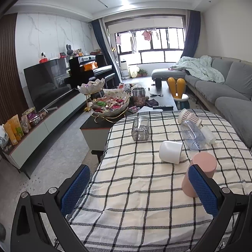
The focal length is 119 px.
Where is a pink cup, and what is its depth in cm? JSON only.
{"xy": [205, 162], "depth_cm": 21.6}
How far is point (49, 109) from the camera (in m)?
1.36
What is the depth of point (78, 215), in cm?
21.2
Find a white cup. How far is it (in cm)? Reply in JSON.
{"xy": [170, 152], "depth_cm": 32.6}
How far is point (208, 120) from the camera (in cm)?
52.2
